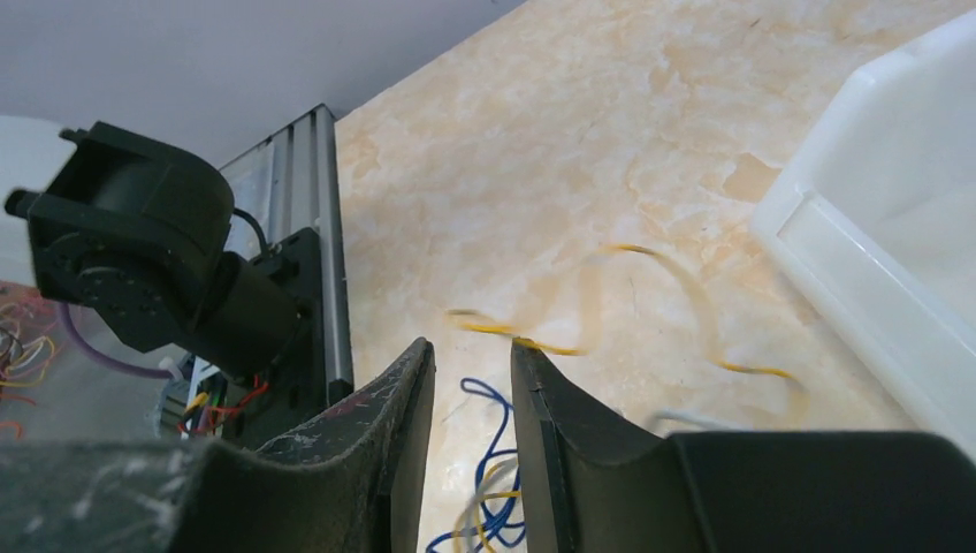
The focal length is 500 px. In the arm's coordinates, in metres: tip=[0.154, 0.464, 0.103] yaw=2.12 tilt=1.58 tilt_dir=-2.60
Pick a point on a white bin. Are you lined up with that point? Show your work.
White bin: pixel (866, 212)
Going straight down, the gripper lands at: (566, 455)
Error right in the image ≈ 0.140 m
Error up in the image ≈ 0.067 m
Image right, in the arm's axes = (cos(yaw), sin(yaw)) = (cos(2.12), sin(2.12)) = (-0.522, 0.853)
Image up, in the arm's axes = (-sin(yaw), cos(yaw)) = (-0.853, -0.522)
Move = error right × image right + error up × image up = 0.140 × (-0.522, 0.853) + 0.067 × (-0.853, -0.522) = (-0.130, 0.084) m
New position = tip + move = (0.154, 0.464) + (-0.130, 0.084) = (0.024, 0.548) m
Distance to move = √((-0.130)² + 0.084²) = 0.155 m
Lined up (within 0.02 m)? 0.155 ≥ 0.02, so no
